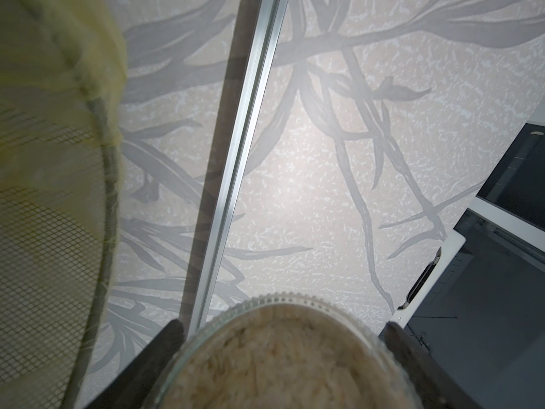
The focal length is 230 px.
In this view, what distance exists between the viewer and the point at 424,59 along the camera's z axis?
0.352 metres

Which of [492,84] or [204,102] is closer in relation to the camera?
[204,102]

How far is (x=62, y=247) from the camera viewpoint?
0.603ft

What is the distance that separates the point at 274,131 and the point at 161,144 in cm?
17.0

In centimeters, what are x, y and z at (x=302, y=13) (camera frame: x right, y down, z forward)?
(4.1, -23.7, 30.1)

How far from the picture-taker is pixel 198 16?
0.288 m

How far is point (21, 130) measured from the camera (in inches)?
5.44

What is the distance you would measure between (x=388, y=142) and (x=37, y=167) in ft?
1.481

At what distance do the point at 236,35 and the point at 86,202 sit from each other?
0.257 metres

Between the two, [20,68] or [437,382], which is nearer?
[437,382]

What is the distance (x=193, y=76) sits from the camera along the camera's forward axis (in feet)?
1.045

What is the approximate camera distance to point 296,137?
0.380 metres

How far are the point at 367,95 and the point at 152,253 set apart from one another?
45.8cm

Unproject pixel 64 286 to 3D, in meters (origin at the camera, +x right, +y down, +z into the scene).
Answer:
(-0.156, 0.058, 0.187)

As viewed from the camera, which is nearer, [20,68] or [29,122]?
[20,68]

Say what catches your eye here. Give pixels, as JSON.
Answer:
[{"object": "open clear jar", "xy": [282, 367]}]

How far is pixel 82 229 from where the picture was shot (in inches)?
7.26

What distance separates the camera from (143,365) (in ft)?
0.234
